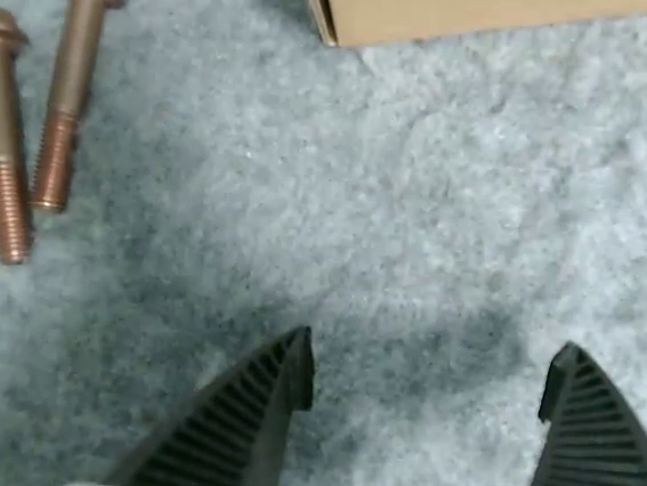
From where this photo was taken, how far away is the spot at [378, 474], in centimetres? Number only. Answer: 13.1
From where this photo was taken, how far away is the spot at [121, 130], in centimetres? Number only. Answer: 15.4
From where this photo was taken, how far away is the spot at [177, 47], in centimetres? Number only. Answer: 15.5
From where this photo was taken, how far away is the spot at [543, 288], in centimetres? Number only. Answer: 13.2
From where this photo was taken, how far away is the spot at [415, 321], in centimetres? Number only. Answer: 13.5
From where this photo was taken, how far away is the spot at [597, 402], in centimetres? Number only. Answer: 9.4
